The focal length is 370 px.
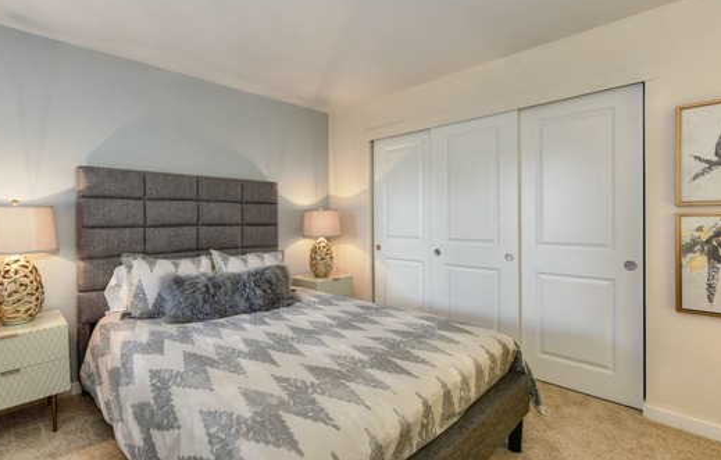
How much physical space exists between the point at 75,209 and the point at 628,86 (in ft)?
12.5

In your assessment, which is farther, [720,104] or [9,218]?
[720,104]

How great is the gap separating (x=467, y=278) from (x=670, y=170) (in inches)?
60.0

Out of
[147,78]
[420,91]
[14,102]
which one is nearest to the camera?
[14,102]

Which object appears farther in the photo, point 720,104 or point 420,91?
point 420,91

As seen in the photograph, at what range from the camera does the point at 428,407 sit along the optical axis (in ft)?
4.78

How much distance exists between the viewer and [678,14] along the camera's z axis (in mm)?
2334

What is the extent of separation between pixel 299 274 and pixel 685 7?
349 centimetres

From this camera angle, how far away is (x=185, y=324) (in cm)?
209

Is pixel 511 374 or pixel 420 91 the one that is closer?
pixel 511 374

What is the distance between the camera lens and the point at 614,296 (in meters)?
2.65

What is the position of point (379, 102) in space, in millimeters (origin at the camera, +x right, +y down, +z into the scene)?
(178, -1328, 3788)

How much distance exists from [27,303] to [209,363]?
140cm

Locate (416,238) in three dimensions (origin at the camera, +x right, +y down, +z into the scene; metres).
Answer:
(0.51, 0.07, 3.64)

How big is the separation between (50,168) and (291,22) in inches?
74.3

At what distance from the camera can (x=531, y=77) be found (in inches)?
113

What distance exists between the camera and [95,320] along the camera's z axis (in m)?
2.36

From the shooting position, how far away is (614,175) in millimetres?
2606

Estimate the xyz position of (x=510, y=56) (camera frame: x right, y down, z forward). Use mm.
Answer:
(1147, -1360, 2949)

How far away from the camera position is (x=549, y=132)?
285 cm

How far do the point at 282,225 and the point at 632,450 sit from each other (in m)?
3.01

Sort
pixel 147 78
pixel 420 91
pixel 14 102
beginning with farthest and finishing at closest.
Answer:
pixel 420 91 > pixel 147 78 > pixel 14 102

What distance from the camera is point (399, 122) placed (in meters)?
3.63
